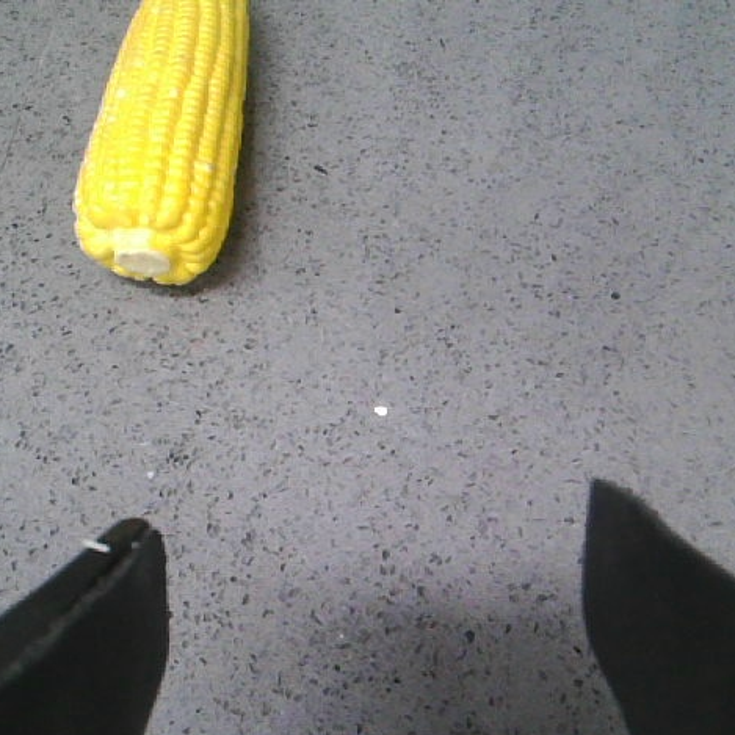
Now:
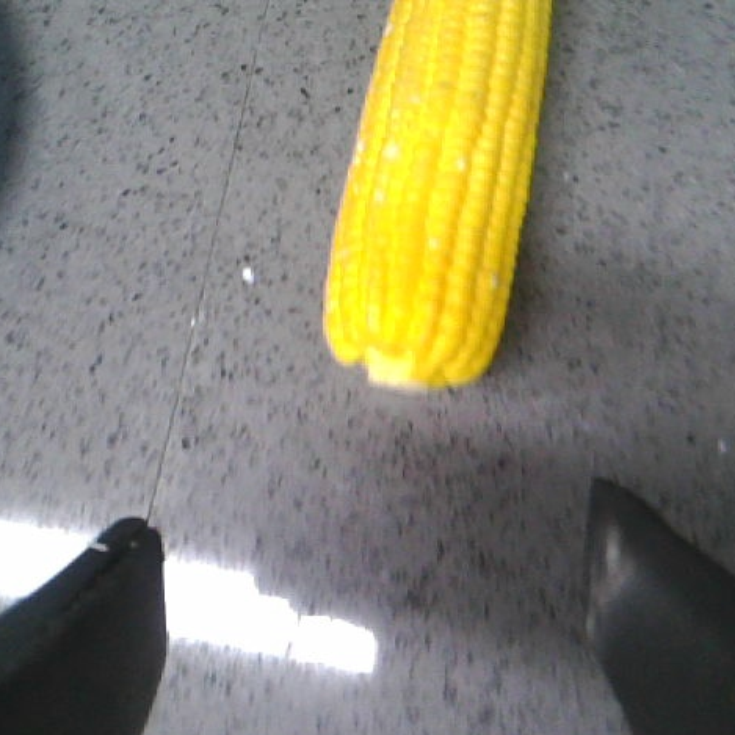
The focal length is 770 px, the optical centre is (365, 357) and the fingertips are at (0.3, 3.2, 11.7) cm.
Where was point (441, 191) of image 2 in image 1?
[160, 109]
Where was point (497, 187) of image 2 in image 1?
[207, 115]
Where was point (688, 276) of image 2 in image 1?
[379, 209]
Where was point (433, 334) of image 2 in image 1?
[159, 196]
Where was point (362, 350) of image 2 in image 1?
[106, 232]
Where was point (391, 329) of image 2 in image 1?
[124, 197]
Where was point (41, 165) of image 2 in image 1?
out of view
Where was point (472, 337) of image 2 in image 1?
[193, 204]
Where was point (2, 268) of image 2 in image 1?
out of view
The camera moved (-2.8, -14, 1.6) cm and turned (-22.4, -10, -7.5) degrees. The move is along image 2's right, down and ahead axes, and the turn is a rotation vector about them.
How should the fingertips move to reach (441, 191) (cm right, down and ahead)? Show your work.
In image 1: (160, 109)
Lens distortion: small
Without the rotation = (160, 109) rotated by (22.4, 10, 7.5) degrees = (331, -302)
Parallax in y = -302 − 191 = -493 px
Pixels from centre = -302 − 357 = -659 px
Depth = (focal length × move down − pixels from centre × move ahead) ÷ parallax = (770 × (-14) − (-659) × 1.6) ÷ (-493) = (-10780 − (-1054.4)) ÷ (-493) = -9725.6 ÷ (-493) = 19.7 cm
Right of the camera = (x − centre x) × depth ÷ focal length = (441 − 365) × 19.7 ÷ 770 = 1.9 cm
Down from the camera = (y − centre y) × depth ÷ focal length = (191 − 357) × 19.7 ÷ 770 = -4.2 cm
Offset = (right, down, depth) − fingertips = (1.9, -4.2, 19.7) − (0.3, 3.2, 11.7) = (1.6, -7.4, 8.0) cm
Between the fingers? no
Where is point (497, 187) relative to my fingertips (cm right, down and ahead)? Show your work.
In image 1: (207, 115)
Lens distortion: small
Without the rotation = (207, 115) rotated by (22.4, 10, 7.5) degrees = (386, -291)
Parallax in y = -291 − 187 = -478 px
Pixels from centre = -291 − 357 = -648 px
Depth = (focal length × move down − pixels from centre × move ahead) ÷ parallax = (770 × (-14) − (-648) × 1.6) ÷ (-478) = (-10780 − (-1036.8)) ÷ (-478) = -9743.2 ÷ (-478) = 20.4 cm
Right of the camera = (x − centre x) × depth ÷ focal length = (497 − 365) × 20.4 ÷ 770 = 3.5 cm
Down from the camera = (y − centre y) × depth ÷ focal length = (187 − 357) × 20.4 ÷ 770 = -4.5 cm
Offset = (right, down, depth) − fingertips = (3.5, -4.5, 20.4) − (0.3, 3.2, 11.7) = (3.2, -7.7, 8.7) cm
Between the fingers? no
